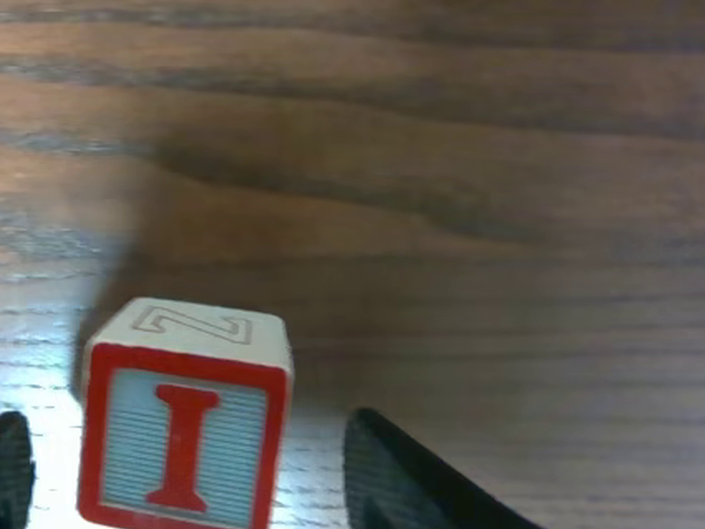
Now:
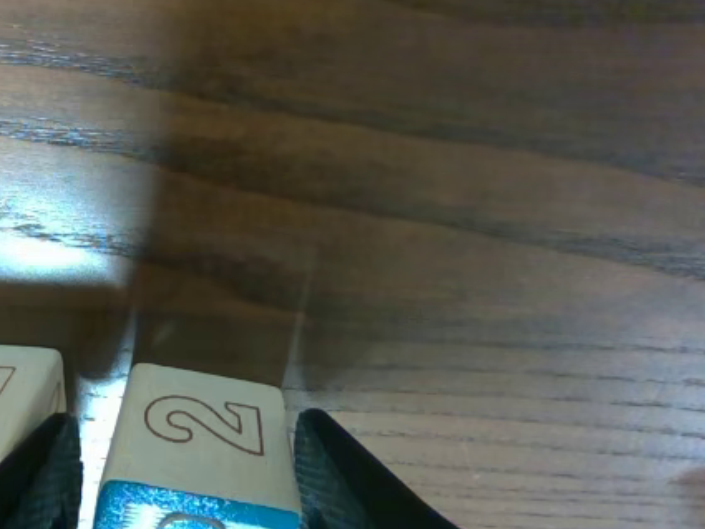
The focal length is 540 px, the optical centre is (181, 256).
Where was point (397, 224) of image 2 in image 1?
[606, 140]
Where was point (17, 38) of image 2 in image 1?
[237, 7]
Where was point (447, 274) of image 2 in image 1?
[667, 187]
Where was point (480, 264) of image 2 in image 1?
[703, 173]
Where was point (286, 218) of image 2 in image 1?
[492, 145]
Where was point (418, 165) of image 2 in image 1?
[619, 79]
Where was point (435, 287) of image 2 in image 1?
[656, 203]
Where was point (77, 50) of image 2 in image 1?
[290, 11]
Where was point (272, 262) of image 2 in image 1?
[482, 192]
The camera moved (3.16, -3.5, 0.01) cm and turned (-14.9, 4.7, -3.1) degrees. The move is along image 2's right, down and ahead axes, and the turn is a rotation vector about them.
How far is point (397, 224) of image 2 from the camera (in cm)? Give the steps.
Match in image 1: (606, 140)
Lens distortion: small
Without the rotation = (606, 140) rotated by (14.9, -4.7, 3.1) degrees = (580, 17)
Parallax in y = 17 - 224 = -207 px
Pixels from centre = 17 - 256 = -239 px
Depth = (focal length * move down - pixels from centre * move ahead) / parallax = (540 * (-3.5) - (-239) * 0.01) / (-207) = (-1890 - (-2.39)) / (-207) = -1887.61 / (-207) = 9.1 cm
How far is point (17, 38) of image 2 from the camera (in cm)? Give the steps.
Match in image 1: (237, 7)
Lens distortion: small
Without the rotation = (237, 7) rotated by (14.9, -4.7, 3.1) degrees = (218, -186)
Parallax in y = -186 - 38 = -224 px
Pixels from centre = -186 - 256 = -442 px
Depth = (focal length * move down - pixels from centre * move ahead) / parallax = (540 * (-3.5) - (-442) * 0.01) / (-224) = (-1890 - (-4.42)) / (-224) = -1885.58 / (-224) = 8.4 cm
